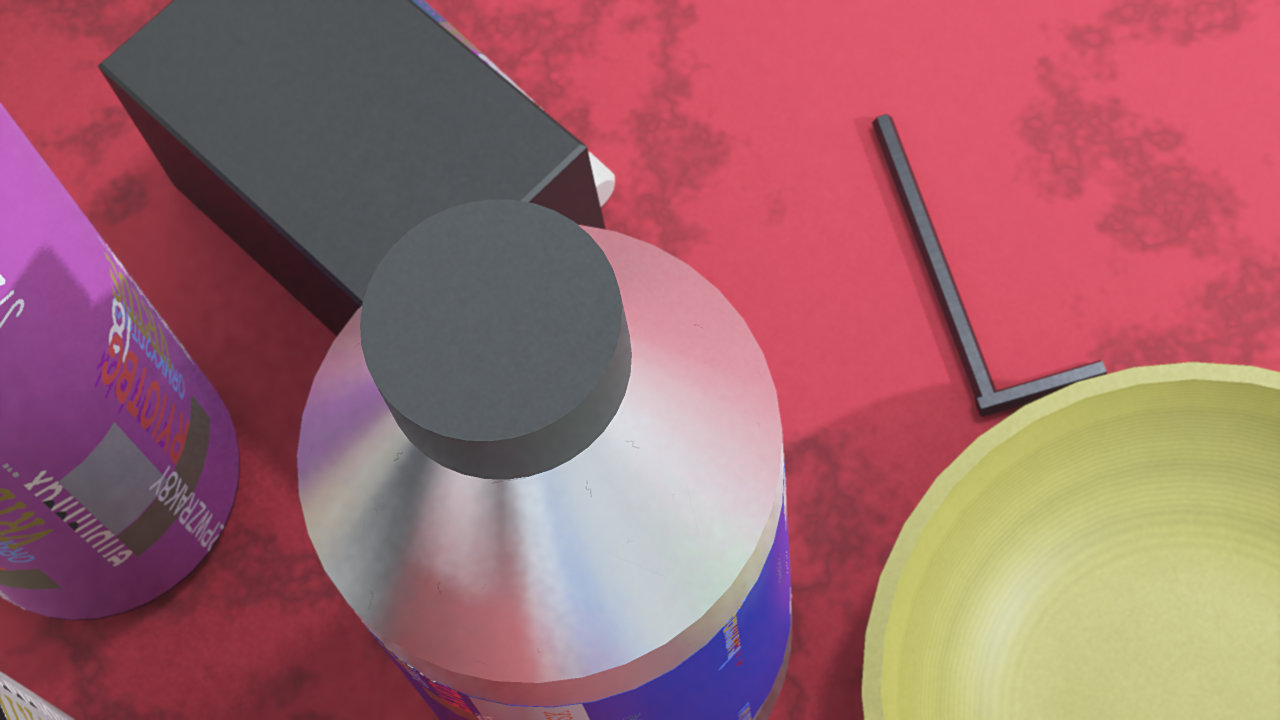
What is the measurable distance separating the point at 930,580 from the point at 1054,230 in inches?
3.12

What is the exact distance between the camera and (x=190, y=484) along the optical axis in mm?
343

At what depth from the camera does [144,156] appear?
399 millimetres

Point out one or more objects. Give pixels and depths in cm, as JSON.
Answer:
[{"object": "bottle", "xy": [553, 476], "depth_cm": 24.0}, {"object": "block", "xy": [336, 132], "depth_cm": 34.3}]

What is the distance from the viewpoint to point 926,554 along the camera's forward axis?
0.333 meters

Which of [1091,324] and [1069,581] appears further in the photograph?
[1091,324]

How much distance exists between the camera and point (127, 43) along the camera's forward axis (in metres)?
0.354

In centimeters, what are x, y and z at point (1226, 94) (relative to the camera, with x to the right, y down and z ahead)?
(11.1, -5.0, 38.5)

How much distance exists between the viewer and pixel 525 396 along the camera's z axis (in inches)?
8.89

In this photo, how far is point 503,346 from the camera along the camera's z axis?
228mm

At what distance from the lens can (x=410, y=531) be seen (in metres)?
0.249

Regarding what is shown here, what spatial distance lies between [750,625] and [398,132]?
0.110 metres

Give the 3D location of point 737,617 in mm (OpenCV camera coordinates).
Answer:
(13, 35, 273)

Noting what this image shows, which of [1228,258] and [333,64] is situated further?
[1228,258]

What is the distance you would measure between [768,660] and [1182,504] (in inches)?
3.26

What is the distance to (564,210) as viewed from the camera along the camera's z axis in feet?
1.145

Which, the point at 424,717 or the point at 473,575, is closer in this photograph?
the point at 473,575

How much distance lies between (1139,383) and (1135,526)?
0.089 ft
